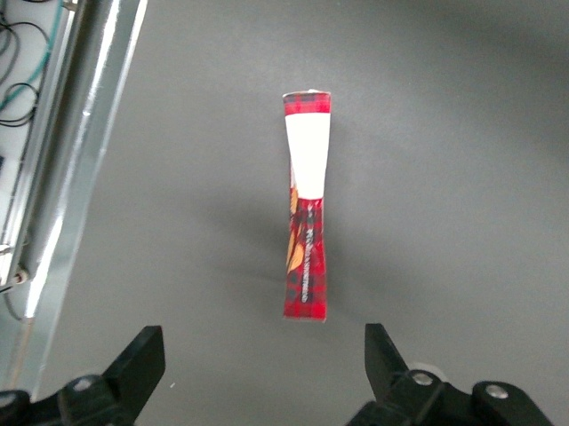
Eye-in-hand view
Determine if the end effector, advanced 8 centimetres along its pointing direction, would still be short of the red cookie box seen at (304, 214).
Answer:
yes
how far to strafe and how far to raise or lower to aim at the red cookie box seen at (304, 214)
(in cm) Roughly is fine.
Answer:
right 3 centimetres and up 3 centimetres
